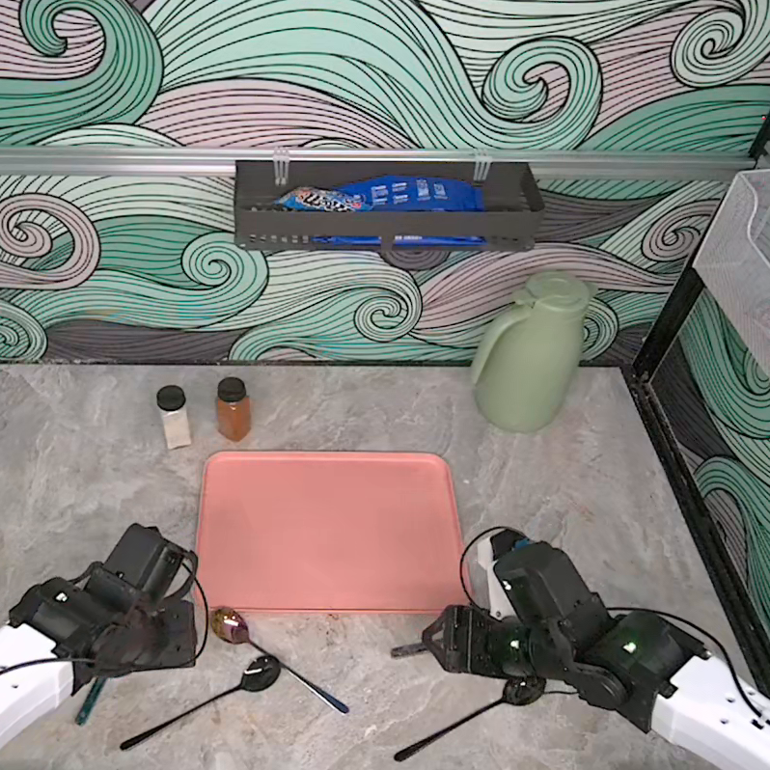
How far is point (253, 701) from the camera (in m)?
0.865
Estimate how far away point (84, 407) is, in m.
1.178
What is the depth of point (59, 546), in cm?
100.2
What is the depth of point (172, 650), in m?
0.715
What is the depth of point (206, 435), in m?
1.135
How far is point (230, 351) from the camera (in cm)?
126.0
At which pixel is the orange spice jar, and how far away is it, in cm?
(233, 404), 106.9 cm
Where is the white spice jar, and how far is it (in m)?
(171, 398), 1.059 m
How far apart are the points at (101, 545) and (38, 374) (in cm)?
37.8
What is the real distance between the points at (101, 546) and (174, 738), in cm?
29.3
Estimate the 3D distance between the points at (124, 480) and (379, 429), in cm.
41.4
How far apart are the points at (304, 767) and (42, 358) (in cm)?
82.6
